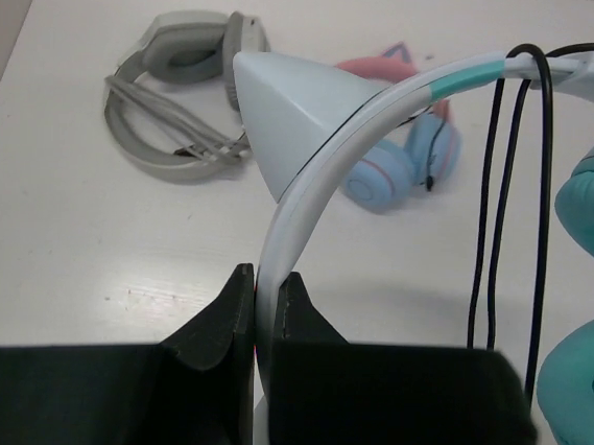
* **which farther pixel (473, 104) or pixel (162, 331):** pixel (473, 104)
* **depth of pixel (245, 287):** 117 millimetres
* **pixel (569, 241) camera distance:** 508 millimetres
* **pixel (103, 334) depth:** 445 millimetres
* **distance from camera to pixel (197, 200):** 500 millimetres
